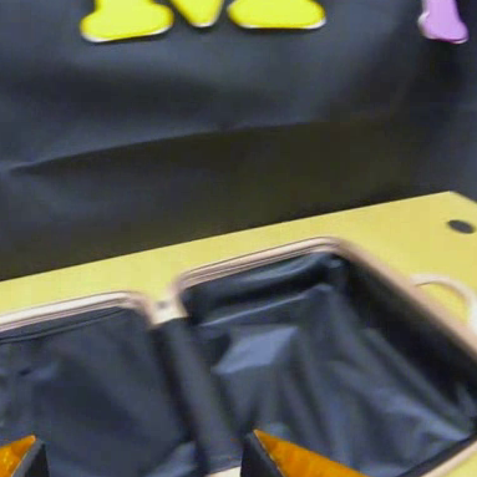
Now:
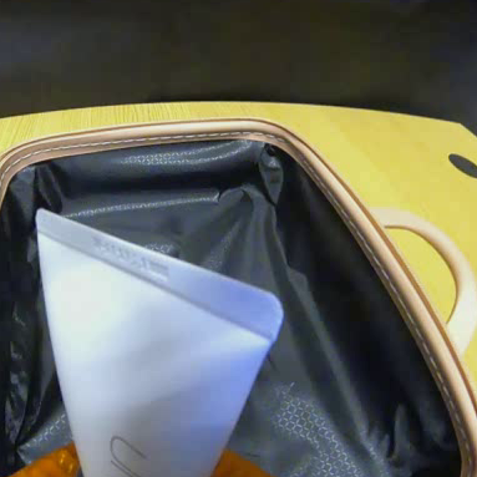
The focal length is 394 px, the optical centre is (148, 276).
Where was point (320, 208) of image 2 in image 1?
[377, 285]
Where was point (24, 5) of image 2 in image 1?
[125, 161]
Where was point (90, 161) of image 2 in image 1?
[223, 281]
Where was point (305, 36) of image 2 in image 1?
[325, 159]
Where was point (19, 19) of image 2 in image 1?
[122, 172]
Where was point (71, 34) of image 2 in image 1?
[162, 183]
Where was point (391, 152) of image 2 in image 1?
[405, 234]
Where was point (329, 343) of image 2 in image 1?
[405, 365]
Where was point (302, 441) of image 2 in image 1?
[408, 420]
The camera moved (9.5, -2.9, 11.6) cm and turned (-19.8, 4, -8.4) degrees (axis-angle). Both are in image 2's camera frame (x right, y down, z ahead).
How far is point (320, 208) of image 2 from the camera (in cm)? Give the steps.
In image 1: (377, 285)
Lens distortion: too large to triangulate
Depth ≈ 22.1 cm
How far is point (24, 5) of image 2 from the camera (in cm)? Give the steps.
In image 1: (125, 161)
Lens distortion: too large to triangulate
Depth ≈ 28.1 cm
